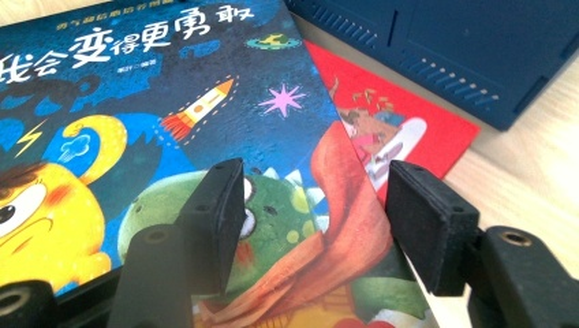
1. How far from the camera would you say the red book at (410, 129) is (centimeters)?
13.2 cm
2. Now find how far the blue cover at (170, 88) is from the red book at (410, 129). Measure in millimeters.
120 mm
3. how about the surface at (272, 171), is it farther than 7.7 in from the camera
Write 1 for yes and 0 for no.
0
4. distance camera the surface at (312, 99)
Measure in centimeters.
13.9 cm
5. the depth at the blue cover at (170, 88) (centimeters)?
15.3 cm
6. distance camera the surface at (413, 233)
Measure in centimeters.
7.9 cm
